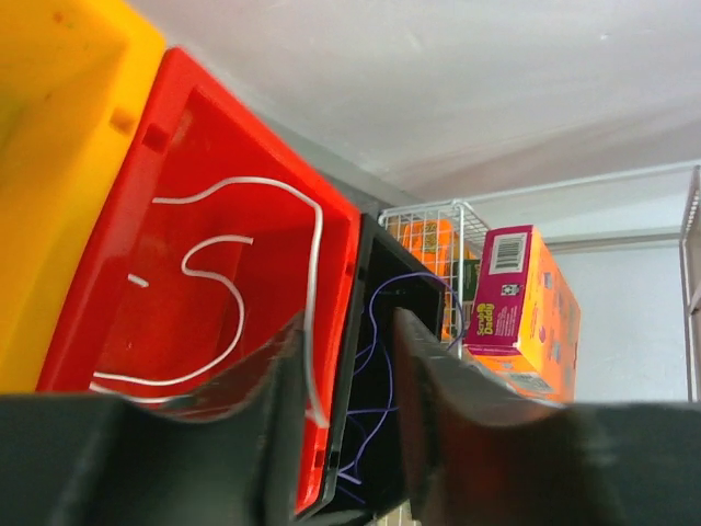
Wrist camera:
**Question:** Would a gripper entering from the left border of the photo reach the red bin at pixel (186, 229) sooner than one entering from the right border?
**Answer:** yes

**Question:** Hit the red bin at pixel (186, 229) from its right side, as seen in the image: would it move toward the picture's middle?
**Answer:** no

